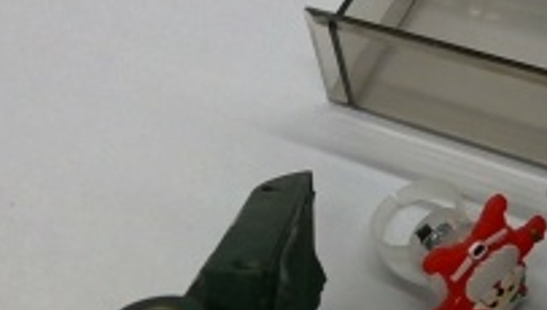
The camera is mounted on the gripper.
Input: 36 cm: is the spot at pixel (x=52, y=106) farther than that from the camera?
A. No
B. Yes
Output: A
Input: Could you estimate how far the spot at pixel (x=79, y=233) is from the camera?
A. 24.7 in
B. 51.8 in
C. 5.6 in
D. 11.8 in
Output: C
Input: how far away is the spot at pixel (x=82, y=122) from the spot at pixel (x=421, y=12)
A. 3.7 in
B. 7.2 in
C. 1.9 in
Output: A
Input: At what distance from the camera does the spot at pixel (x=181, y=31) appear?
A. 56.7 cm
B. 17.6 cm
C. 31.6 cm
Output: B
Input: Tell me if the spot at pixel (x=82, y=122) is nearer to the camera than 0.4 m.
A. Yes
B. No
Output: A
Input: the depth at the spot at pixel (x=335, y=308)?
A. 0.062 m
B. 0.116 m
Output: B
